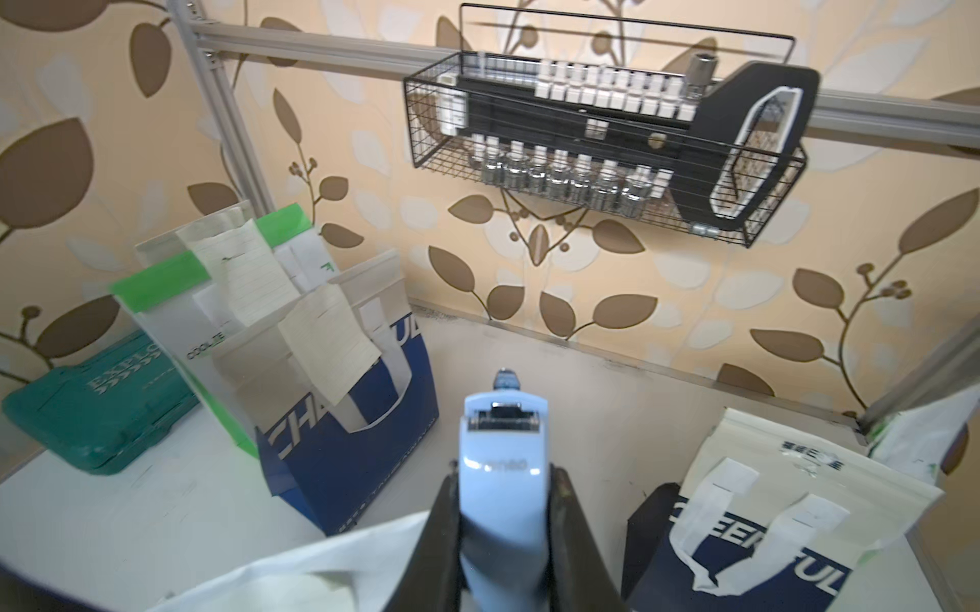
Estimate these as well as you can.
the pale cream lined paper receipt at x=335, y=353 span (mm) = 100
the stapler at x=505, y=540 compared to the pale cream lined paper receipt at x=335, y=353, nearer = stapler
